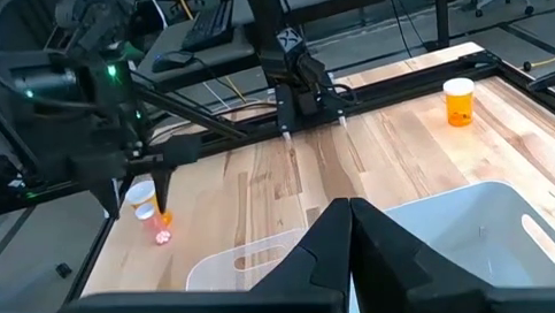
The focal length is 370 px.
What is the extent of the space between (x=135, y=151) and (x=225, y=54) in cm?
66.6

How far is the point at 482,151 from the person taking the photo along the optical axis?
0.51 m

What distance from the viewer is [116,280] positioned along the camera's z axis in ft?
1.72

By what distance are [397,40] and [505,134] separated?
2904 millimetres

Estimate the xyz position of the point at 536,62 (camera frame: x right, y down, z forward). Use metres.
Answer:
(1.760, -0.639, 2.330)

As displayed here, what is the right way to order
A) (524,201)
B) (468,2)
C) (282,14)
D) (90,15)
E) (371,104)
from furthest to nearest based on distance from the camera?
(468,2) > (371,104) > (282,14) > (90,15) > (524,201)

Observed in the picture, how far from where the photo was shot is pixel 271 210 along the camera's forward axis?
1.793 ft

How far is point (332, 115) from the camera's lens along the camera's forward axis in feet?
2.28

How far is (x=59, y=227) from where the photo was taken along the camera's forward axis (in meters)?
2.36

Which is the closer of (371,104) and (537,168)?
(537,168)

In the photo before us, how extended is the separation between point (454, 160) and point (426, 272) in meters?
0.51

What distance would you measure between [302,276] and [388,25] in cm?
382.7

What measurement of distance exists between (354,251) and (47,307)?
212.0 cm

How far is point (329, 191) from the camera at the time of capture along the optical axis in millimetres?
541

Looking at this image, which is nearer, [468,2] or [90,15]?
[90,15]

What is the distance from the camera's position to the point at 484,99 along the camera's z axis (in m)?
0.62

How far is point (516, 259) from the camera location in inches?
13.83

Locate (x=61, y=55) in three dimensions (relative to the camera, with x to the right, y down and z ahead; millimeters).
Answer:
(-211, -99, 386)

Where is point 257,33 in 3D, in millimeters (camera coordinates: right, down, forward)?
(-30, -202, 617)

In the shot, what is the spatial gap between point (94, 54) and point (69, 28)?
0.106 ft

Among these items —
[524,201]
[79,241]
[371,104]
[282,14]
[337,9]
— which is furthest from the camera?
[79,241]

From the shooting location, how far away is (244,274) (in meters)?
0.41

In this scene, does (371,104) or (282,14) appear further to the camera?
(371,104)
